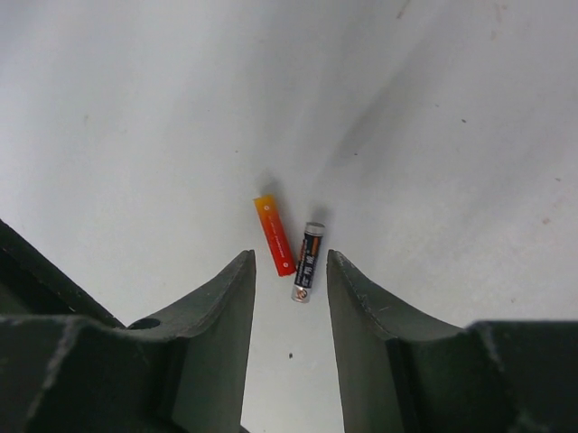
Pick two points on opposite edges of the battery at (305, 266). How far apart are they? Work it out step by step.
Physical size ≈ 4.3 cm
Edge pixels: (298, 302), (316, 223)
Size in pixels = √((316 - 298)² + (302 - 223)²) = 81 px
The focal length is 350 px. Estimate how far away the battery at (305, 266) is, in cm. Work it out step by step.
Depth = focal length · physical size / size in pixels = 350 · 4.3 / 81 = 18.6 cm
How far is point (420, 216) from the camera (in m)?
0.172
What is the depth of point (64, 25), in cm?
19.8
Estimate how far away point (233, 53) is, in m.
0.177
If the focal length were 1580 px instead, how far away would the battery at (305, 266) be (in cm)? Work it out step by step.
Depth = focal length · physical size / size in pixels = 1580 · 4.3 / 81 = 83.9 cm
